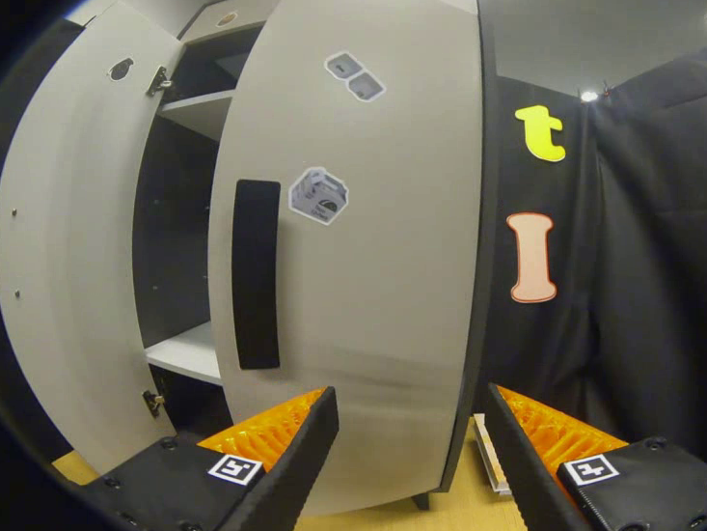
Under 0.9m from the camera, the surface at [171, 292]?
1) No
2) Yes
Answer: 2
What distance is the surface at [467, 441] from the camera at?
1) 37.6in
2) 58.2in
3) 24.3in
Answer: 3
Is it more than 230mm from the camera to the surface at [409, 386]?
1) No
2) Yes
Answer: 2
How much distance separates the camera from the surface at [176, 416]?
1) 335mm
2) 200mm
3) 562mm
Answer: 3
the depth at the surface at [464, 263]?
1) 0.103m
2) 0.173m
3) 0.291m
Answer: 3
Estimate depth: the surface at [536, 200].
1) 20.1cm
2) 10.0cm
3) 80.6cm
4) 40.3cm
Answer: 3
